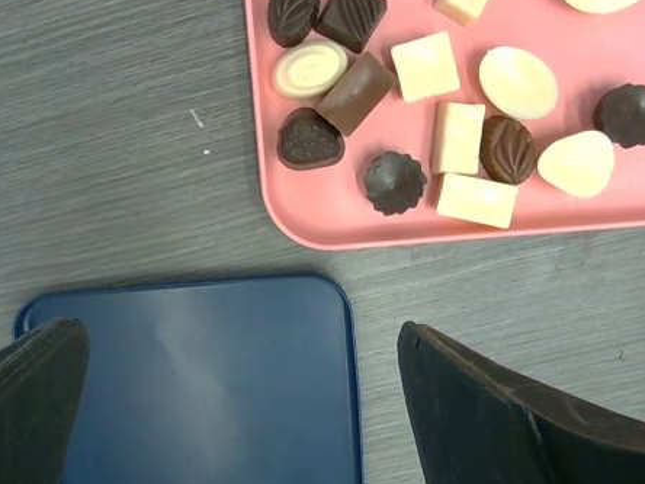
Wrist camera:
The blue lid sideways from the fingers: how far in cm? 1.9 cm left
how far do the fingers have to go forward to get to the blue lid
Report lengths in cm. Approx. 4.2 cm
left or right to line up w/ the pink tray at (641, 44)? Right
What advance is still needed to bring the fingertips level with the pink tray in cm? Approx. 17.0 cm
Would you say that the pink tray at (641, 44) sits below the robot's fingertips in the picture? No
